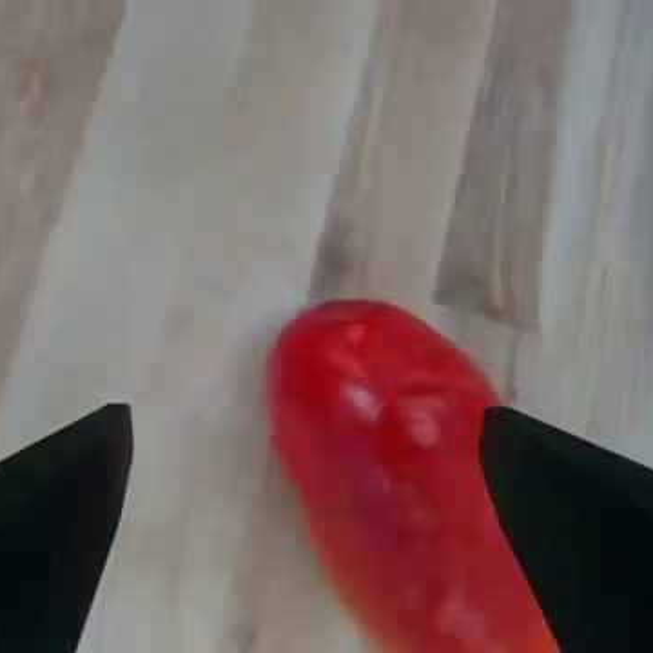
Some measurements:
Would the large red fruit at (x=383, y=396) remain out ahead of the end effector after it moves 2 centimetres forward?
yes
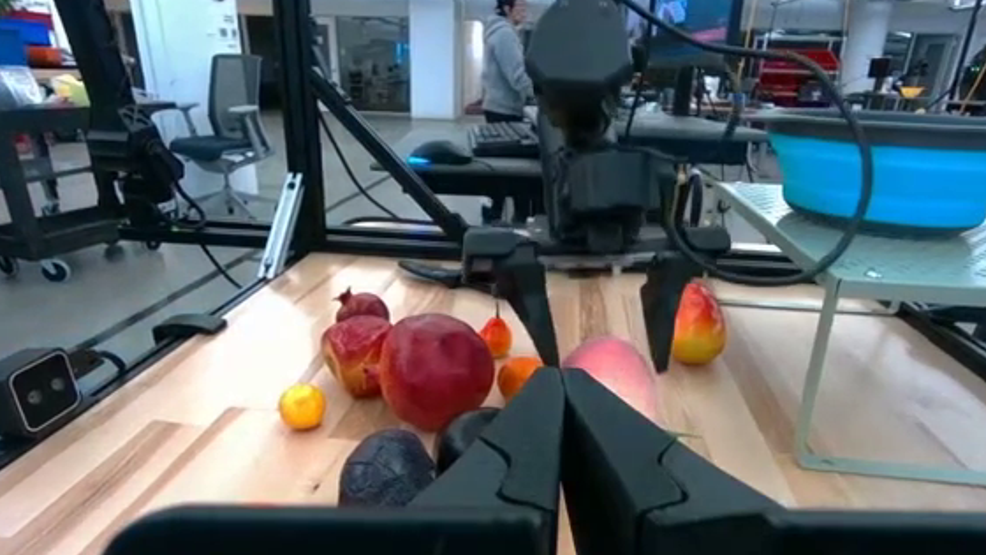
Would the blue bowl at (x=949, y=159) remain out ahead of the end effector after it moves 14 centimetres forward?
yes
